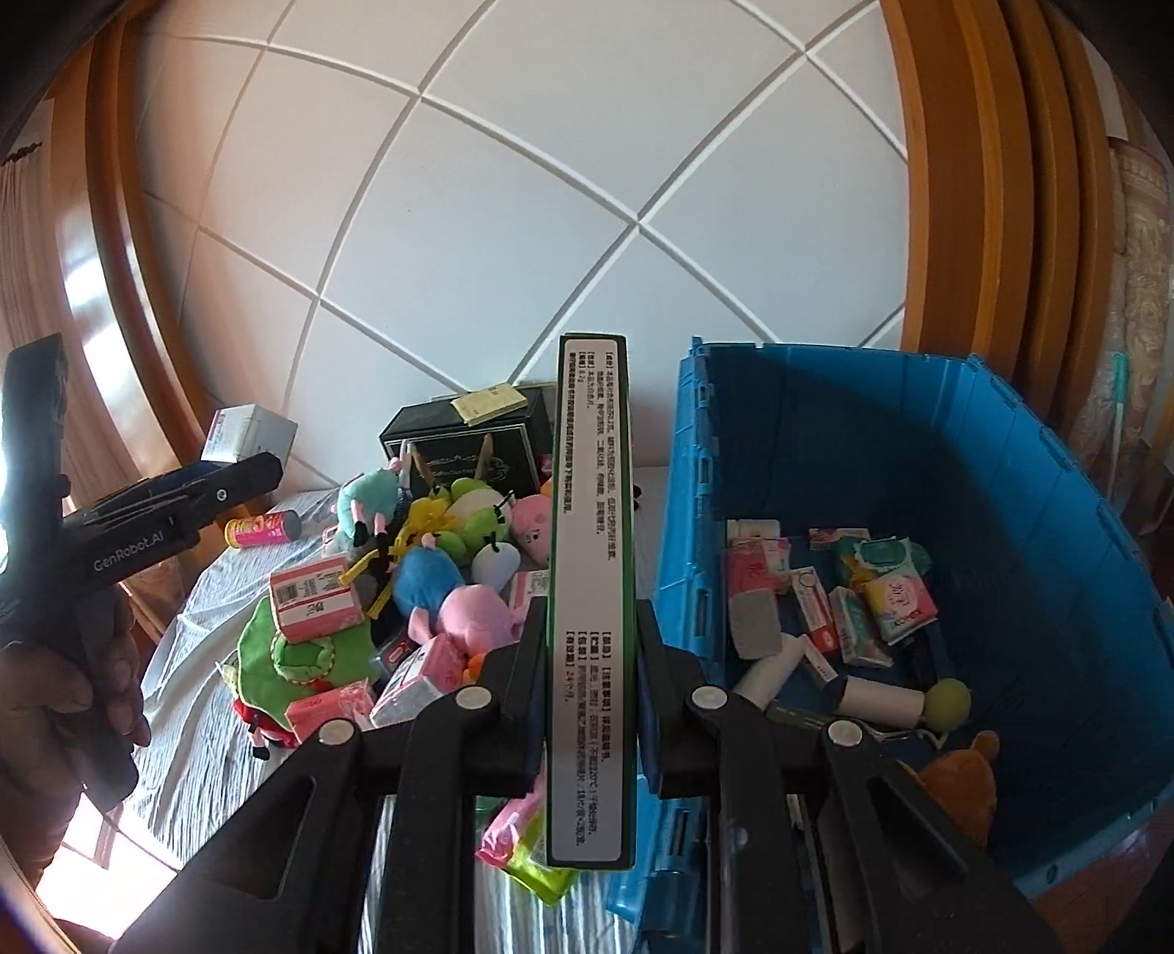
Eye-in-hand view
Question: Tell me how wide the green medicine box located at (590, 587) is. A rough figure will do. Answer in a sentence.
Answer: The width of the green medicine box located at (590, 587) is 0.02 m.

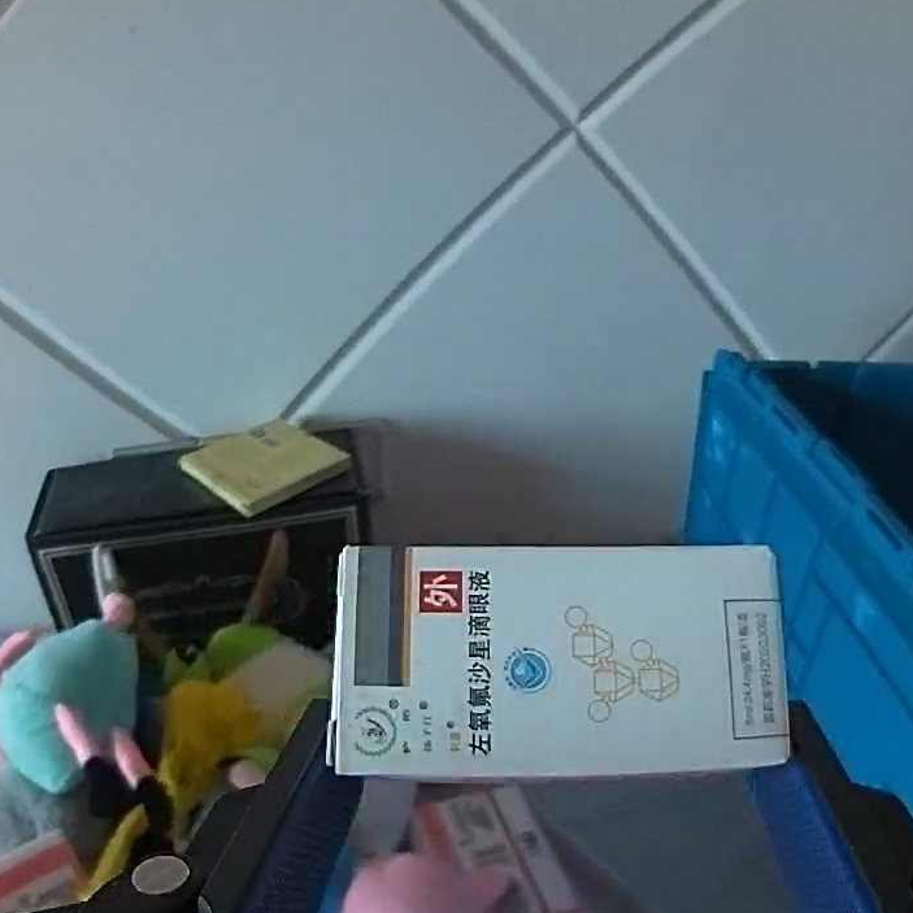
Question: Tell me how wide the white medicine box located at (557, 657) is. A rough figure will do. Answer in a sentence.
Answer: The width of the white medicine box located at (557, 657) is 0.03 m.

